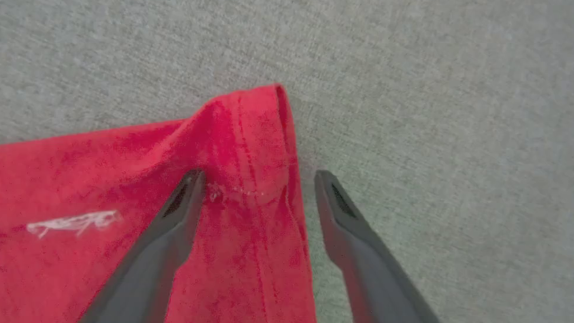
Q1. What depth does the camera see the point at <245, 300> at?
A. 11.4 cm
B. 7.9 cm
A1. A. 11.4 cm

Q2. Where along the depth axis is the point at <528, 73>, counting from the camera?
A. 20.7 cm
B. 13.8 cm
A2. B. 13.8 cm

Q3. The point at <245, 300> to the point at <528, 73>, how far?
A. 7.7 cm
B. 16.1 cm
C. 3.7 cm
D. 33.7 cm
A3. B. 16.1 cm

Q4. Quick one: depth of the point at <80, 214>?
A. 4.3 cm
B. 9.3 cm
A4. B. 9.3 cm

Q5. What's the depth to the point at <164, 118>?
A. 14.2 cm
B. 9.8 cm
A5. B. 9.8 cm

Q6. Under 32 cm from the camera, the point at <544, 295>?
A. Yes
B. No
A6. A. Yes

